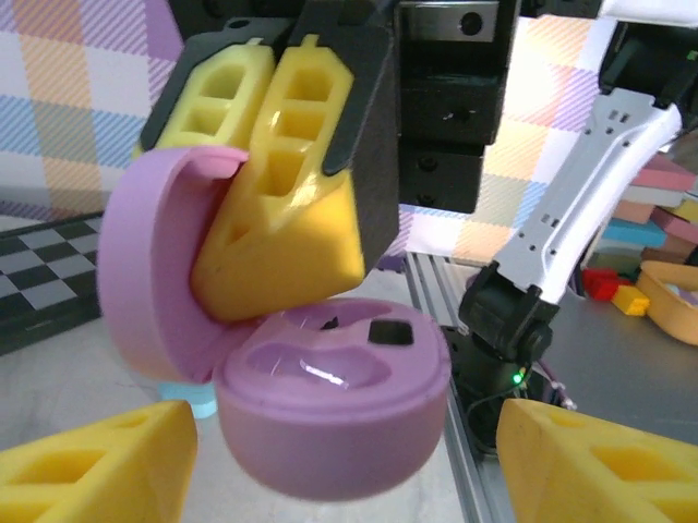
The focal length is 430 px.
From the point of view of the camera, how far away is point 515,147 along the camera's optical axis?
0.682m

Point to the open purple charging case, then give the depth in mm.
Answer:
[328,403], 73 mm

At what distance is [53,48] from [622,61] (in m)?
0.709

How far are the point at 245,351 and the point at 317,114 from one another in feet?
0.166

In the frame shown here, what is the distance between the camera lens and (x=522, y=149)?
0.684 m

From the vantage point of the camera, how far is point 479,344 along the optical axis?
464 mm

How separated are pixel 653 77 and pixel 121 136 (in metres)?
0.686

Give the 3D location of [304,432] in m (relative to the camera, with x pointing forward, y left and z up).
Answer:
(0.072, 0.006, -0.028)

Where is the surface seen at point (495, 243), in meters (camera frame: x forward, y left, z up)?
(0.768, -0.274, 0.035)

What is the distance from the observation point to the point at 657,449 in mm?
66

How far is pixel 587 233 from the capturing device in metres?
0.388

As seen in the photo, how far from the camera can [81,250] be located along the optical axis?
0.534 m

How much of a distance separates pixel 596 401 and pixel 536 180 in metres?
0.365

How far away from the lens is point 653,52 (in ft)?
1.169

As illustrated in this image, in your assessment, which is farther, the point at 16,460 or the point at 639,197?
the point at 639,197

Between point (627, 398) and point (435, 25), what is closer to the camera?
point (435, 25)

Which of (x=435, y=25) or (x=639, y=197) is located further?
(x=639, y=197)

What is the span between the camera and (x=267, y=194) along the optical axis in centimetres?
9.0
